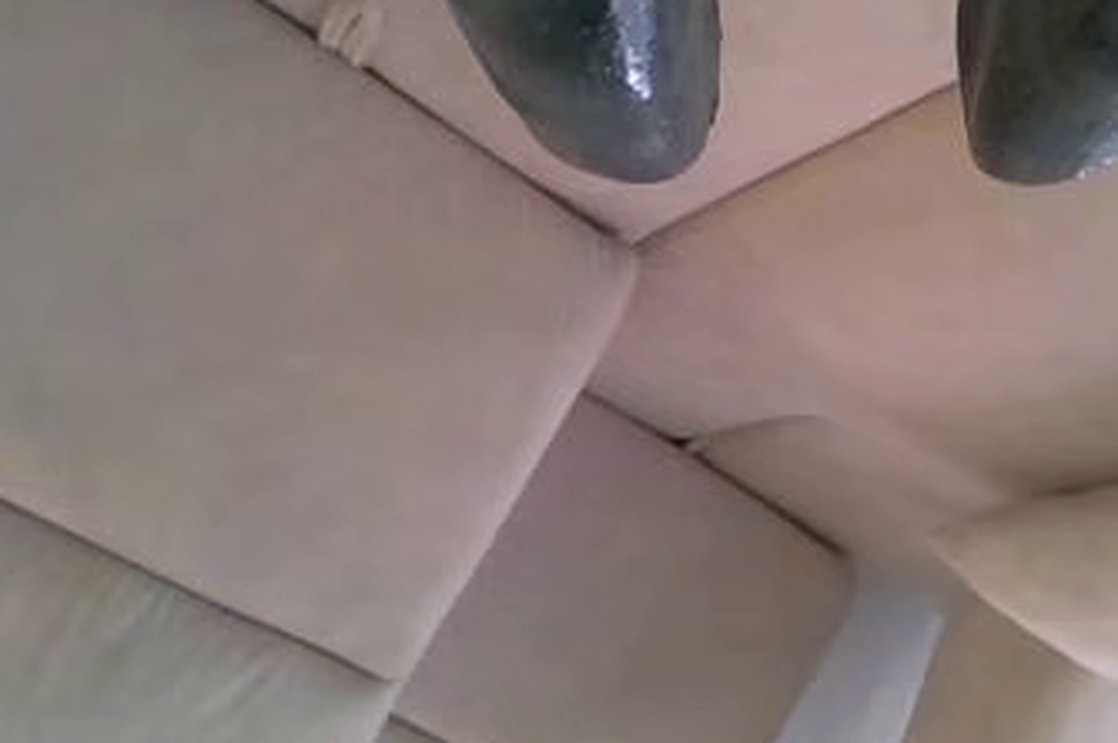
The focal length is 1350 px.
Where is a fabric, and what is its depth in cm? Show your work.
Location: (88, 239)
Edge pixels: (47, 517), (283, 29)
Size in the image = √((283 − 47)² + (517 − 29)²) = 542 px
Real size ≈ 39.9 cm
Distance = focal length × real size / size in the image = 1350 × 39.9 / 542 = 99.4 cm
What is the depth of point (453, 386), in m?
1.08
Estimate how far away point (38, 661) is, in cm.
97.0
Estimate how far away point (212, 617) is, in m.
1.02
